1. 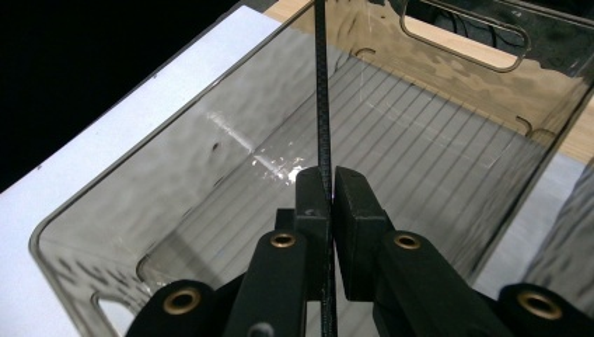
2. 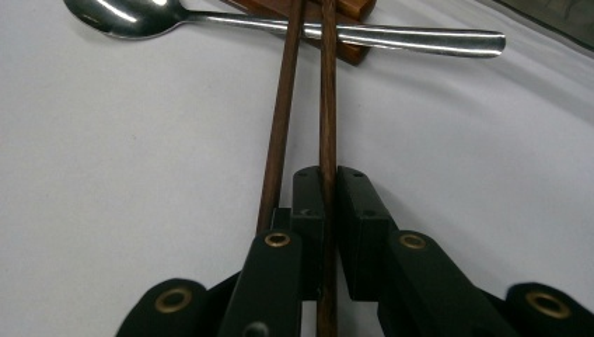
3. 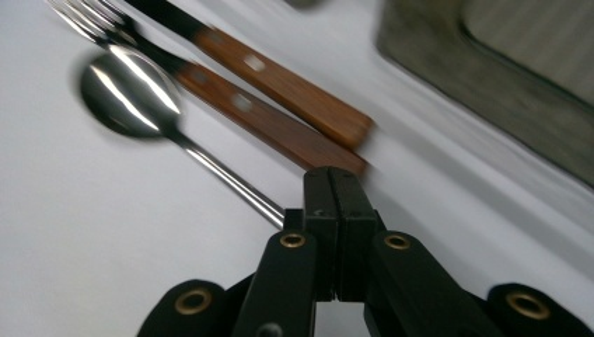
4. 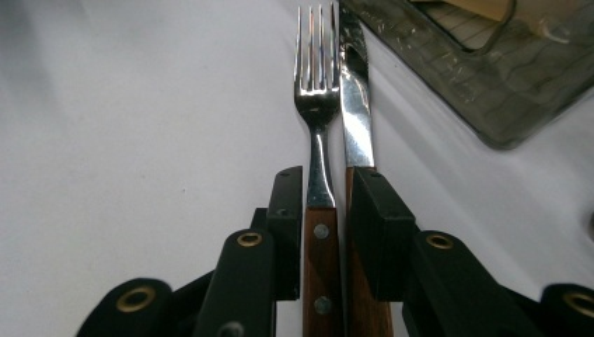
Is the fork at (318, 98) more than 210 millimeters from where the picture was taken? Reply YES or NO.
NO
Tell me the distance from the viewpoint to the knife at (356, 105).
150 millimeters
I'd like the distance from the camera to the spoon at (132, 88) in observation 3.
152 millimeters
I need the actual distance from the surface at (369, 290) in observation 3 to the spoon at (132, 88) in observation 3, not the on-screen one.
146 millimeters
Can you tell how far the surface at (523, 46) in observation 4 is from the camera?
104 millimeters
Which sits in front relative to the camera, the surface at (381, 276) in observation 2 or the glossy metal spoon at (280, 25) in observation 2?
The surface at (381, 276) in observation 2
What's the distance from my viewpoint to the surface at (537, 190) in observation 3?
117 millimeters
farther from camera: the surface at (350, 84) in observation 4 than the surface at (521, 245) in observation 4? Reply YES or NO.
YES
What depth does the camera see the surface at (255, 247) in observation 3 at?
118 millimeters
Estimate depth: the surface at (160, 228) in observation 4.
133 millimeters
